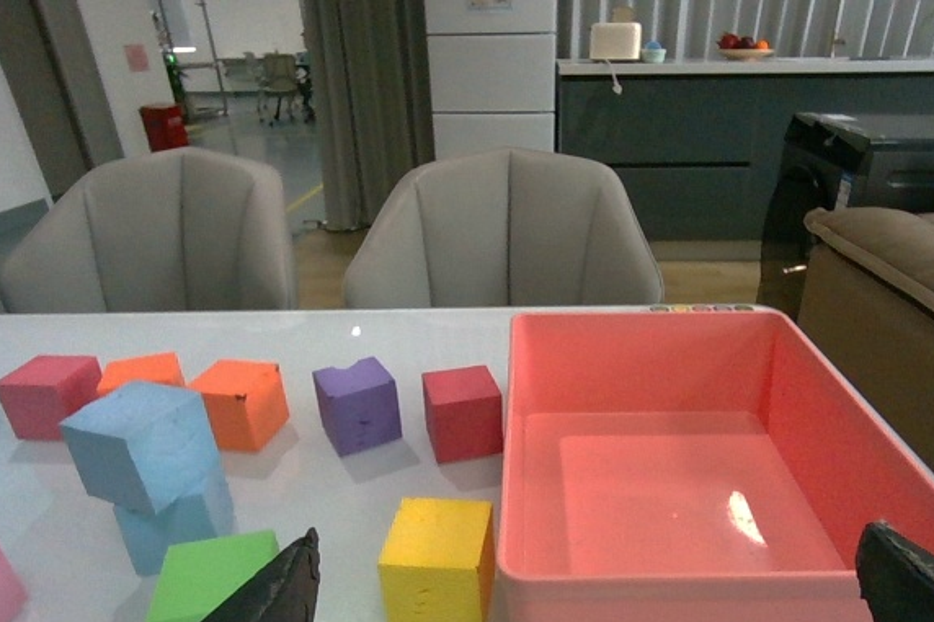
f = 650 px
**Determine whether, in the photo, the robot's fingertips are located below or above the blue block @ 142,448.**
Below.

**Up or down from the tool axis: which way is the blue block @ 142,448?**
Down.

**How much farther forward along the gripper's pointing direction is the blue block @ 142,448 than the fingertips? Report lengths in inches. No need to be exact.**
10 in.

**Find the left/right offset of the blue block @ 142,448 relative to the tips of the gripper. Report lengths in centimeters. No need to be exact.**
Left: 24 cm.

